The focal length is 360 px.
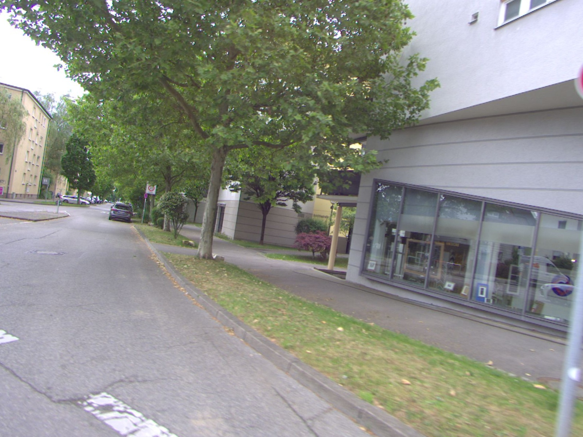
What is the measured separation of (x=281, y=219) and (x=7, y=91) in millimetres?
31466

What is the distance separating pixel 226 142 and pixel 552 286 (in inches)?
404

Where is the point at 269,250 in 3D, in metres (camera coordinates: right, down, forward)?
(-1.43, 1.98, 23.24)

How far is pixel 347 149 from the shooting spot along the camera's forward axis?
28.1ft

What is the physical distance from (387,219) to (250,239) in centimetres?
1793

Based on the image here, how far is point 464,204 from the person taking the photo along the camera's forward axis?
10.2 meters

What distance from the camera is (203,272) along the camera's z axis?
8858mm

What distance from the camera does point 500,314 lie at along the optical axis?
8.78 metres

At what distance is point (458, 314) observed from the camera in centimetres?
927

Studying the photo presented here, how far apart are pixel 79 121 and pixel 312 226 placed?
51.9 feet

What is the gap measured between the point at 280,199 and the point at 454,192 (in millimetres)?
20283

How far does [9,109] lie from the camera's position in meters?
43.7

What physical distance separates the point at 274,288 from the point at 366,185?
6239mm

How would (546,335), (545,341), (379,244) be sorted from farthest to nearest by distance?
1. (379,244)
2. (546,335)
3. (545,341)

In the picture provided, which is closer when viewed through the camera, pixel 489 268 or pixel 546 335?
pixel 546 335

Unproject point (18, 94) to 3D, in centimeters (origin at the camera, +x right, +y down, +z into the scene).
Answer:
(-3273, -1427, 4415)

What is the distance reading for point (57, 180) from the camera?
75.0 metres

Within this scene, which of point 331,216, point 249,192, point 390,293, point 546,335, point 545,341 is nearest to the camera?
point 545,341

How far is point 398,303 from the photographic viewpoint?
9.92 meters

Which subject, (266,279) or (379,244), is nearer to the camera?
(266,279)

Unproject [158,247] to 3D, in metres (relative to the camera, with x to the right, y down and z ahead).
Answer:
(-5.45, 1.16, 14.85)

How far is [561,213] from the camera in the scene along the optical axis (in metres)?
8.16

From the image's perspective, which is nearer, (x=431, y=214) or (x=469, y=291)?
(x=469, y=291)
